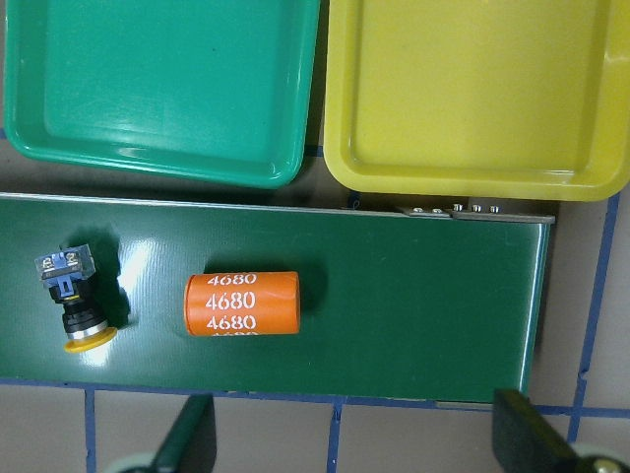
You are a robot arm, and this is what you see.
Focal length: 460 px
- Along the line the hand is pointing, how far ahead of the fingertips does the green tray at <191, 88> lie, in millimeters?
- 254 mm
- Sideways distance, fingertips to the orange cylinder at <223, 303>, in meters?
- left by 0.080 m
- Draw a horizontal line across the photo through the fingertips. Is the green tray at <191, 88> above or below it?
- above
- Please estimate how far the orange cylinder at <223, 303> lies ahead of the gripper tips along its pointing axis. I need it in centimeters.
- 16.9 cm
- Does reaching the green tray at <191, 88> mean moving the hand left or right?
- left
